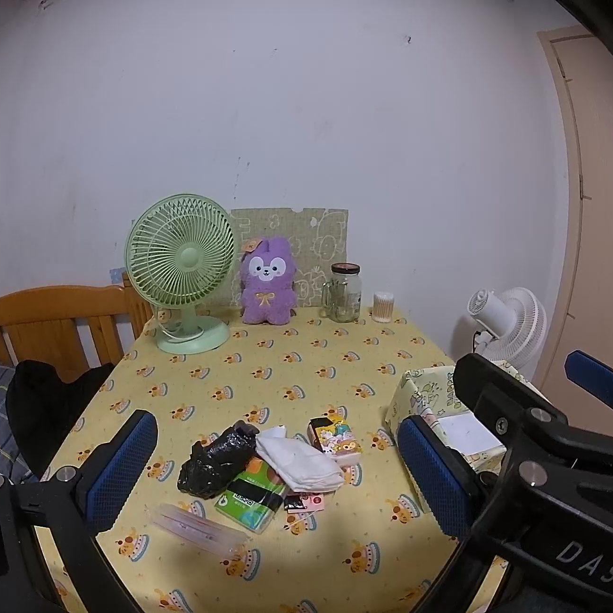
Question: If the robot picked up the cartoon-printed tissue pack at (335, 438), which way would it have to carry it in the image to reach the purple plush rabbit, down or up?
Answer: Up.

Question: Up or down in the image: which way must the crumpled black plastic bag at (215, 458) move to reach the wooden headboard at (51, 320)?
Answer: Up.

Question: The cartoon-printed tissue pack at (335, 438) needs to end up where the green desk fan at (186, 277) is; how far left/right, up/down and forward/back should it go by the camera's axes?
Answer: 23.5 cm left, 22.9 cm up, 15.2 cm forward.

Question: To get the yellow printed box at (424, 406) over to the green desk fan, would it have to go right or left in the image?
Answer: Left.

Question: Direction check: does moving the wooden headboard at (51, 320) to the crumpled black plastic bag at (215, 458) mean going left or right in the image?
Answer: Right.

